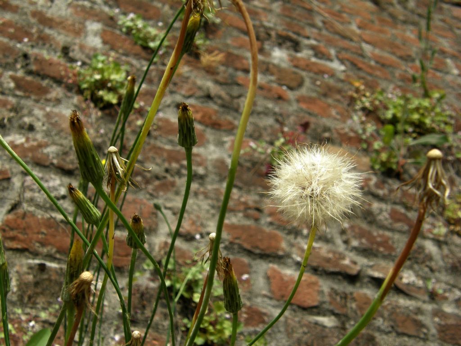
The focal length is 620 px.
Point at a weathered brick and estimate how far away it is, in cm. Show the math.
Position in the image: (255, 238)
Endpoints: (223, 229), (284, 247)
Apparent size = √((284 - 223)² + (247 - 229)²) = 64 px
Actual size ≈ 16.0 cm
Depth = focal length × actual size / apparent size = 620 × 16.0 / 64 = 155.0 cm
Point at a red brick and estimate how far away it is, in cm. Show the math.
Position in the image: (330, 261)
Endpoints: (296, 249), (359, 270)
Apparent size = √((359 - 296)² + (270 - 249)²) = 66 px
Actual size ≈ 17.2 cm
Depth = focal length × actual size / apparent size = 620 × 17.2 / 66 = 161.6 cm
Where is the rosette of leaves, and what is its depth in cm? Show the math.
Position in the image: (102, 81)
Endpoints: (97, 53), (107, 106)
Apparent size = √((107 - 97)² + (106 - 53)²) = 54 px
Actual size ≈ 14.3 cm
Depth = focal length × actual size / apparent size = 620 × 14.3 / 54 = 164.2 cm
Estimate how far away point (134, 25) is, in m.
1.79
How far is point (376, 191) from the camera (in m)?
1.81
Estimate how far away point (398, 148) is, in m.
1.96
